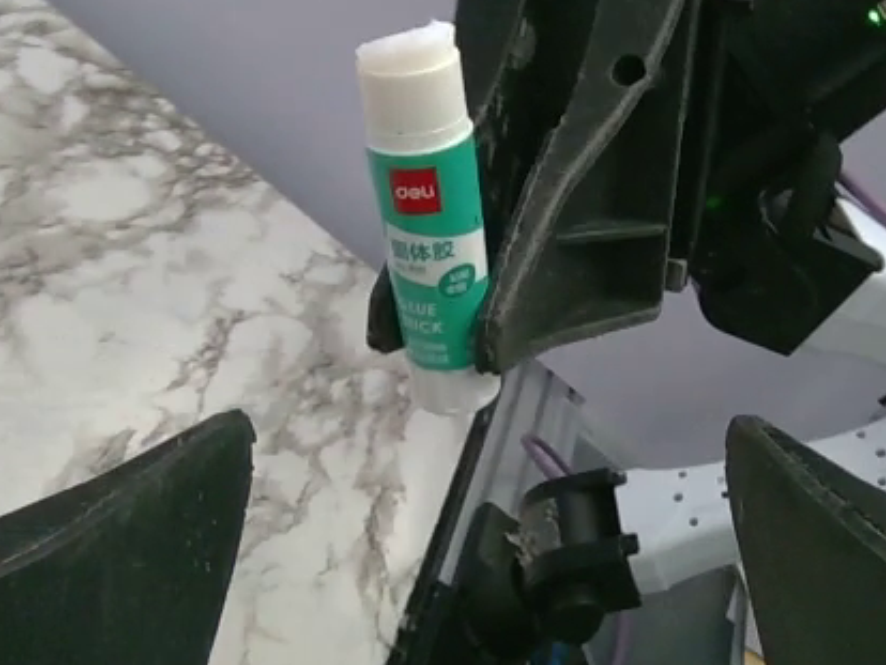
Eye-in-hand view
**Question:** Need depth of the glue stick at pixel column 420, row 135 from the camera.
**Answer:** Its depth is about 143 mm.

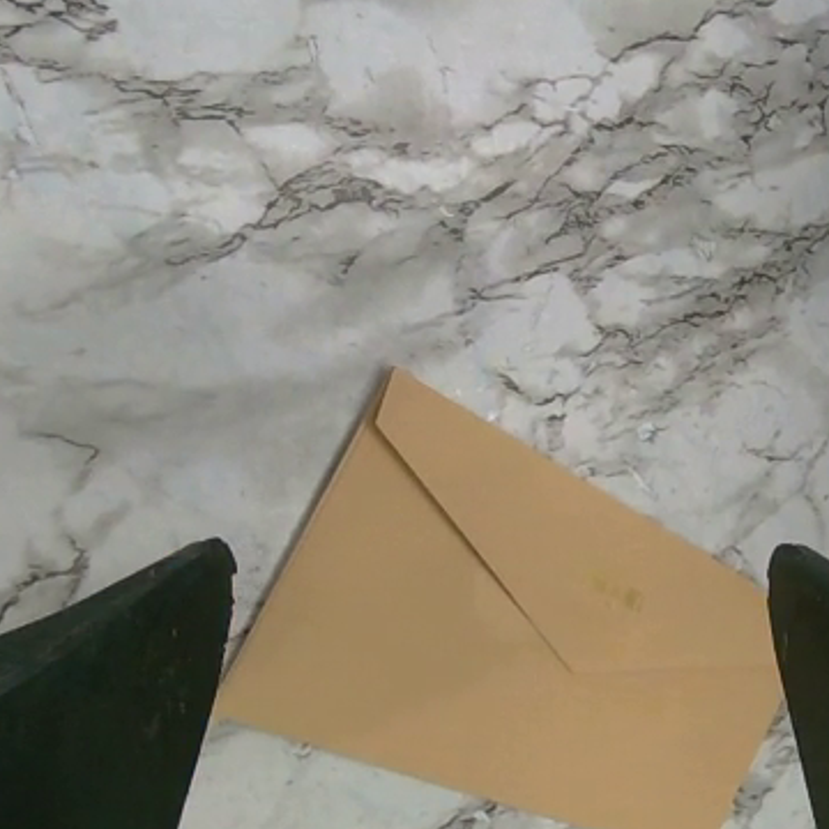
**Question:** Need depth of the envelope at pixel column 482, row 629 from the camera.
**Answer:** Its depth is about 294 mm.

